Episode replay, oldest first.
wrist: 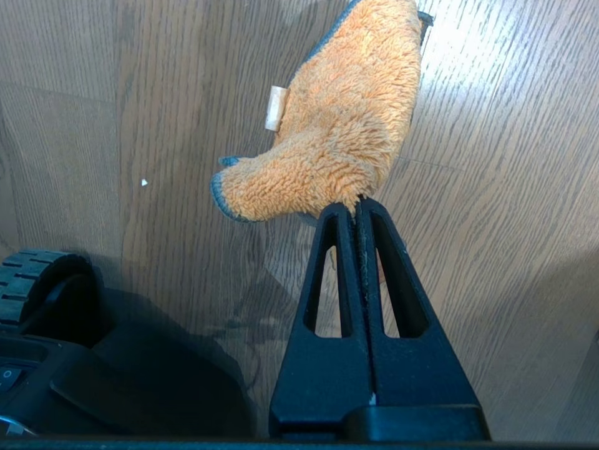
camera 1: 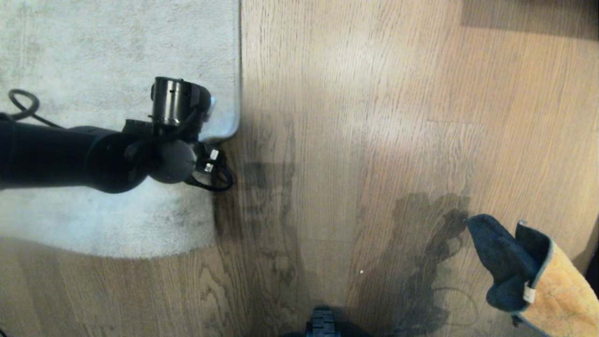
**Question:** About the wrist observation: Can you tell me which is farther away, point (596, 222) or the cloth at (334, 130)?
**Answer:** point (596, 222)

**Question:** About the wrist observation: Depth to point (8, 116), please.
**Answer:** around 17.8 inches

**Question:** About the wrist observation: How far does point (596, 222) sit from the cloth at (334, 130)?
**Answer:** around 17.1 inches

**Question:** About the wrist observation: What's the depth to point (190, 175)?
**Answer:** around 18.0 inches

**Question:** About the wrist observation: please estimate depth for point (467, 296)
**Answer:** around 19.2 inches

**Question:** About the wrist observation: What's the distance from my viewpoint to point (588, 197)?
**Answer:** around 16.7 inches

